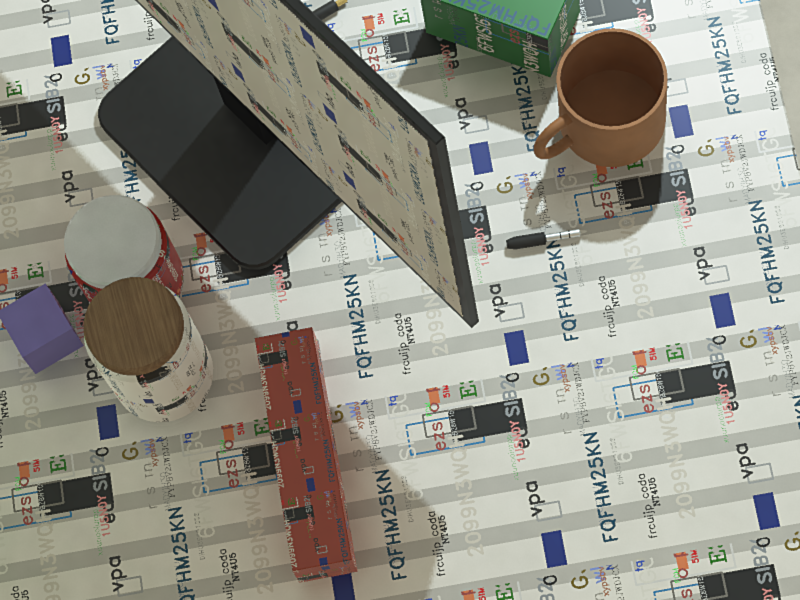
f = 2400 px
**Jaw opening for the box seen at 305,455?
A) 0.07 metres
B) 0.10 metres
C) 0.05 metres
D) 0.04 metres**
C

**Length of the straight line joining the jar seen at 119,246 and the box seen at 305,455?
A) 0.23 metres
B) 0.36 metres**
A

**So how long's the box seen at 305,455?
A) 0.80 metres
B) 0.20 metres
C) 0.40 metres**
B

